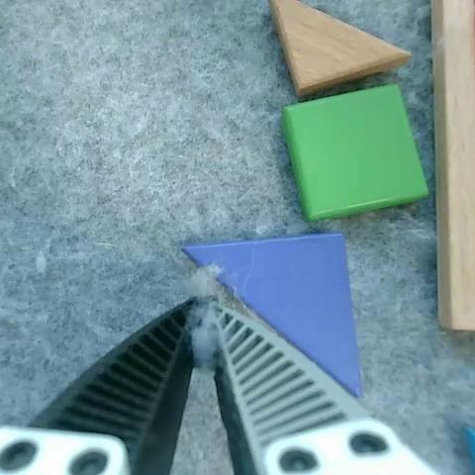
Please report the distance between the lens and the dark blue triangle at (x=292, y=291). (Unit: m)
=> Looks like 0.127 metres.
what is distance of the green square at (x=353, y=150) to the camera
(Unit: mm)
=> The green square at (x=353, y=150) sits about 130 millimetres away.
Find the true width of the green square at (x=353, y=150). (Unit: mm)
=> The green square at (x=353, y=150): about 36 millimetres.
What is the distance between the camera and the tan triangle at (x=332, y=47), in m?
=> Looks like 0.134 metres.
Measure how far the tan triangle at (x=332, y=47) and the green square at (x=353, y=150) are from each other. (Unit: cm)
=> About 3.2 centimetres, straight-line.
